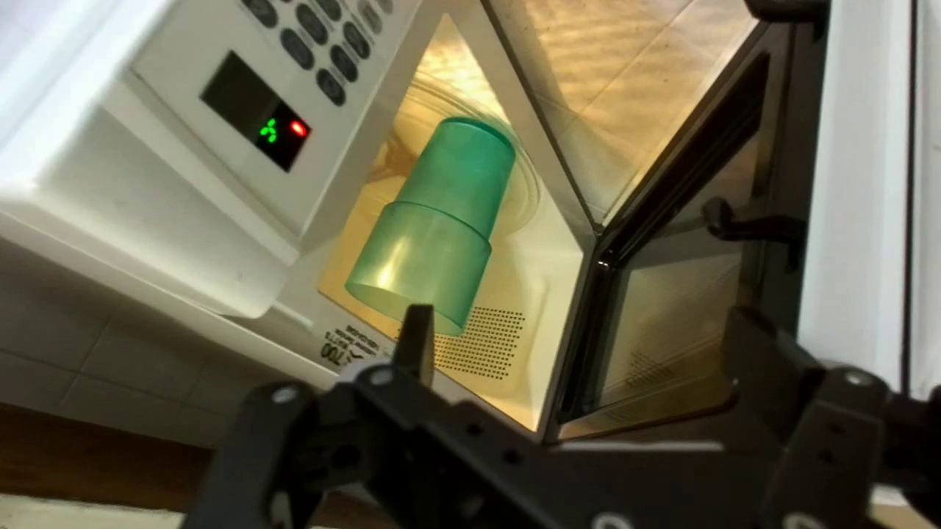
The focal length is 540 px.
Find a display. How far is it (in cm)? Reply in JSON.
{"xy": [258, 111], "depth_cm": 17.3}
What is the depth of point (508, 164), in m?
0.39
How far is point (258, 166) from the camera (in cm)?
17.5
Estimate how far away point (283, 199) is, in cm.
18.5
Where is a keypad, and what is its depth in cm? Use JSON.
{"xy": [295, 50], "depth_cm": 18.5}
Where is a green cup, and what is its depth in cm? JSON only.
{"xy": [448, 221], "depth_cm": 34.5}
